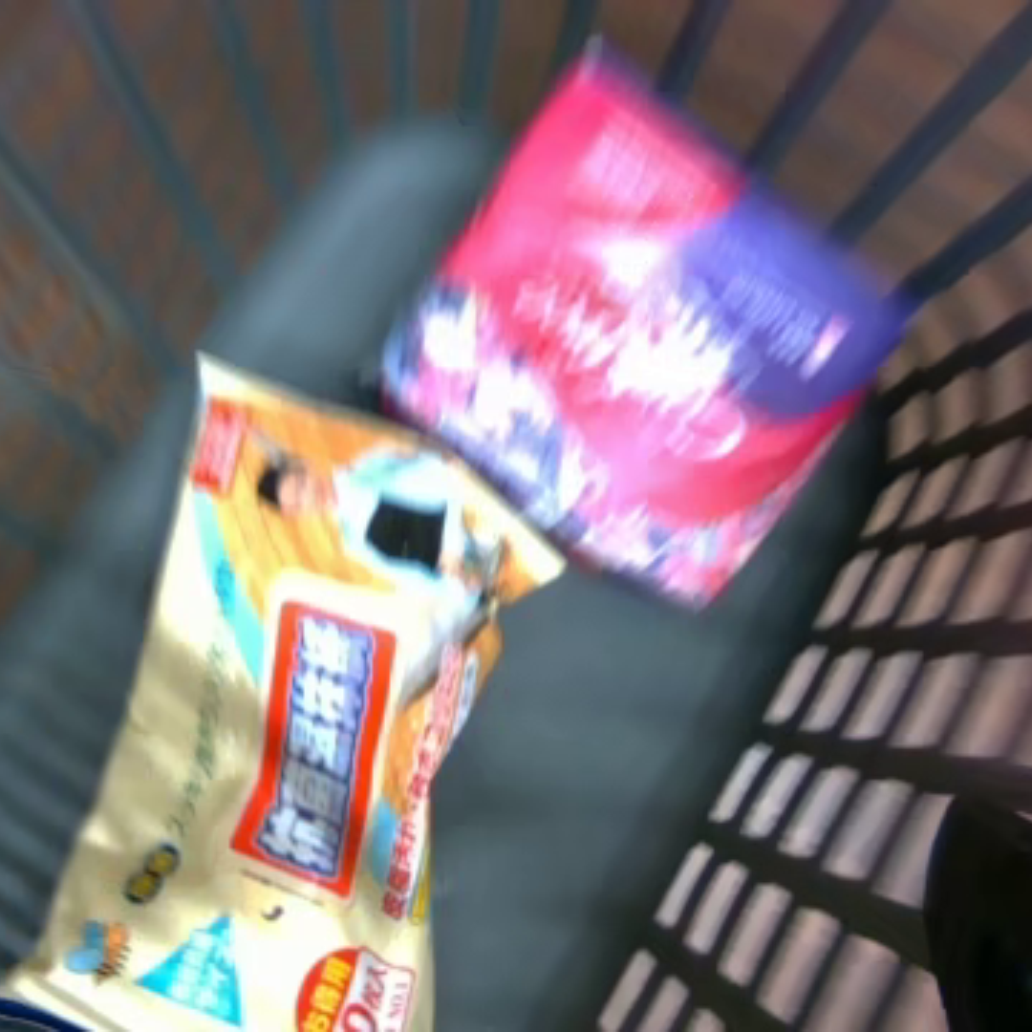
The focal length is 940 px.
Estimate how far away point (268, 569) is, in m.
0.30
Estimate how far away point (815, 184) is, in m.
0.28
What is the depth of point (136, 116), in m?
0.23
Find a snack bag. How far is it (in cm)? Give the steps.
Pixel: (637, 348)
Edge pixels: (477, 218), (809, 467)
Apparent size = sqrt((809 - 477)**2 + (467 - 218)**2) = 415 px
Real size ~ 12.6 cm
Depth = focal length * real size / apparent size = 940 * 12.6 / 415 = 28.5 cm
